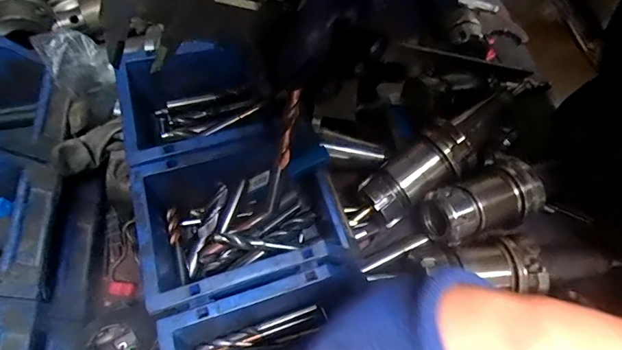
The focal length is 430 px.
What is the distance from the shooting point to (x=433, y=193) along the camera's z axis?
0.37 metres

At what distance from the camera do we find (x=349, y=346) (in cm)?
19.2

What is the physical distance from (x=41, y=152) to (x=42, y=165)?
1.1cm

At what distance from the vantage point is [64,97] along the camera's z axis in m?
0.38

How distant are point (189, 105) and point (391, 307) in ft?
0.91

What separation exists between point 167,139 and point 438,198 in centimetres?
24.2

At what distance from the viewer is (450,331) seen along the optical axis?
17.9 centimetres

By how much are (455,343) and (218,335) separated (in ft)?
0.66

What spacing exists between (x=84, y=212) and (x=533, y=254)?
391mm

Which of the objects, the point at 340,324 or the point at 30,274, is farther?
the point at 30,274

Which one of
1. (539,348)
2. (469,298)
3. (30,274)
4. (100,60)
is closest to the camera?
(539,348)

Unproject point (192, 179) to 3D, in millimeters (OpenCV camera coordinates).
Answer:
(-91, 3, 328)

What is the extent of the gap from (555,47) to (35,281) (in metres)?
1.80

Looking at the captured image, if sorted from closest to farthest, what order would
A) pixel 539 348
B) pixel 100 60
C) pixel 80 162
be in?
pixel 539 348 < pixel 80 162 < pixel 100 60

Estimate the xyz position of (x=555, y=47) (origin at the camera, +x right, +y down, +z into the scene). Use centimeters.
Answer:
(91.5, -47.6, 160.6)

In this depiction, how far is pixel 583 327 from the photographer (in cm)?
16.7

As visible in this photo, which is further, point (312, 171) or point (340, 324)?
point (312, 171)

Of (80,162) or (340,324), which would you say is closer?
(340,324)

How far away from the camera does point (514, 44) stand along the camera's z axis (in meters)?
0.55

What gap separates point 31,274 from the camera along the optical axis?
29.6cm

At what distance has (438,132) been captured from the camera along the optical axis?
1.291 feet

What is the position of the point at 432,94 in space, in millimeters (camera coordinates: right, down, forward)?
(119, -79, 419)

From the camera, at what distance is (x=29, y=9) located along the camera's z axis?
0.40 m
